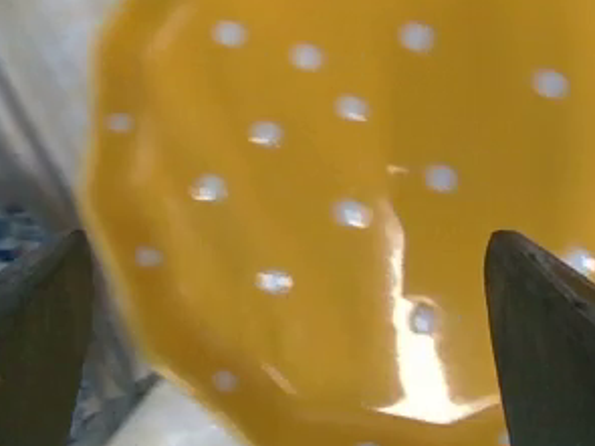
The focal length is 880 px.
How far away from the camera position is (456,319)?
256mm

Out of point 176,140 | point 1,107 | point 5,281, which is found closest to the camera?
point 5,281

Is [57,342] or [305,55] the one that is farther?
[305,55]

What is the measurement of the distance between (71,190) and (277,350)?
0.355 ft

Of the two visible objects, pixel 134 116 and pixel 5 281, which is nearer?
pixel 5 281

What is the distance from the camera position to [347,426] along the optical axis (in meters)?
0.27

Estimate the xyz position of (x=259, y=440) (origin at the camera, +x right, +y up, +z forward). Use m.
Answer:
(-0.011, -0.063, 0.265)

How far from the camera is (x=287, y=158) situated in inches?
10.62

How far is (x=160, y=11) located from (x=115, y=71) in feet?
0.08

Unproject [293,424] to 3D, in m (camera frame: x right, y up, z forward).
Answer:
(-0.001, -0.060, 0.269)

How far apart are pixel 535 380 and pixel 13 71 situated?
0.27m

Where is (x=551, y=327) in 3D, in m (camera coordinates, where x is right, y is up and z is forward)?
(0.031, -0.013, 0.109)

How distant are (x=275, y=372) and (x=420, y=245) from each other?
0.06 metres

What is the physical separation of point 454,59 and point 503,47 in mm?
14

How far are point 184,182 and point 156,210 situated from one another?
0.01m

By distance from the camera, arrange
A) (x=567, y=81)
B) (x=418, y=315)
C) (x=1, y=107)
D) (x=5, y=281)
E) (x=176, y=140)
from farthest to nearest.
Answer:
1. (x=1, y=107)
2. (x=176, y=140)
3. (x=418, y=315)
4. (x=567, y=81)
5. (x=5, y=281)

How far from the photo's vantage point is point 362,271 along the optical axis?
265mm

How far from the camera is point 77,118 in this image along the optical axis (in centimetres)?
32.7

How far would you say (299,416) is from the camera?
0.27m

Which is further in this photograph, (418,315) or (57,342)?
(418,315)

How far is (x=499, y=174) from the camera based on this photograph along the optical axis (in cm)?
24.8

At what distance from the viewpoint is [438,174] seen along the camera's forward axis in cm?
25.4

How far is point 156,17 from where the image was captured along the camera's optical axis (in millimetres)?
273
